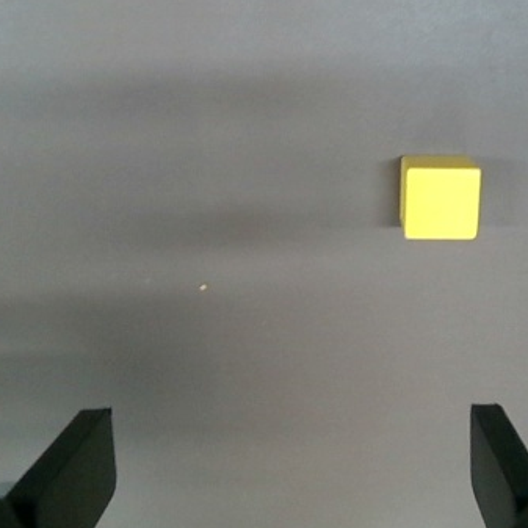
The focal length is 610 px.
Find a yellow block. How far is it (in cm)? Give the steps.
Pixel: (442, 185)
Edges: (400, 197), (480, 197)
Size in the image = 480 - 400 = 80 px
True size ~ 5.3 cm
Depth = focal length * true size / size in the image = 610 * 5.3 / 80 = 40.4 cm
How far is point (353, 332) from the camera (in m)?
0.49
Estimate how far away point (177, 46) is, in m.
0.44
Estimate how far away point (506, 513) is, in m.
0.12
